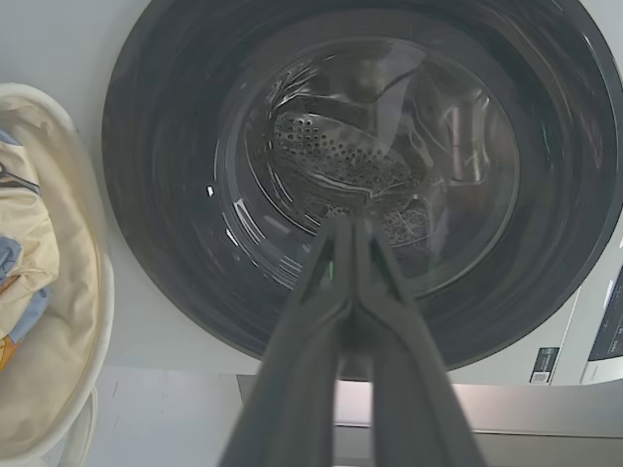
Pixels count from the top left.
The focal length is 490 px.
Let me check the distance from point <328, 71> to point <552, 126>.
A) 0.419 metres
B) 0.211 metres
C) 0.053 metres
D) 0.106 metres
B
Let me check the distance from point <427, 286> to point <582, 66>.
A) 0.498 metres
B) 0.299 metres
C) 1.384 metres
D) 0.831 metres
B
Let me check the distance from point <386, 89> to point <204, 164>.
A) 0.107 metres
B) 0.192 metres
B
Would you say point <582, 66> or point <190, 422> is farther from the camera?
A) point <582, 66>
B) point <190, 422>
B
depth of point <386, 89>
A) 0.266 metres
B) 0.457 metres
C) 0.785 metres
B
